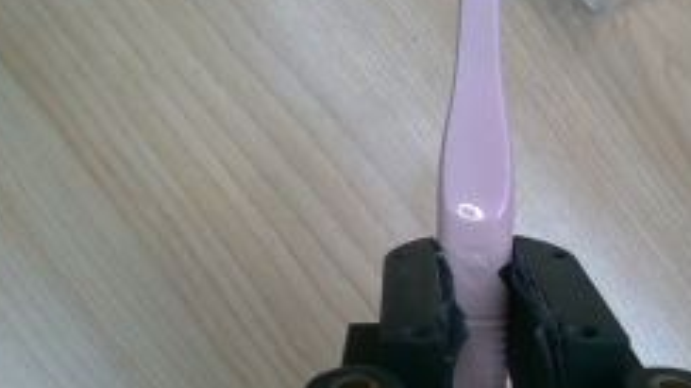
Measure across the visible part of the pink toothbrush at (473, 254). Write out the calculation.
True span: about 1.1 cm
Opposite edges: (442, 254), (507, 255)
Apparent span = sqrt((507 - 442)^2 + (255 - 254)^2) = 65 px
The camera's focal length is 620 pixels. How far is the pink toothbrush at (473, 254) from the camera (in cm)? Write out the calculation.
Distance = focal length * true span / apparent span = 620 * 1.1 / 65 = 10.5 cm
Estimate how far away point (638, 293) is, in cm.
19.8
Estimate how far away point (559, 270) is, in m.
0.093
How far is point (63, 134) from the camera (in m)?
0.209
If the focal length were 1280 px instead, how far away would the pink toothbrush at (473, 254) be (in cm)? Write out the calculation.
Distance = focal length * true span / apparent span = 1280 * 1.1 / 65 = 21.7 cm
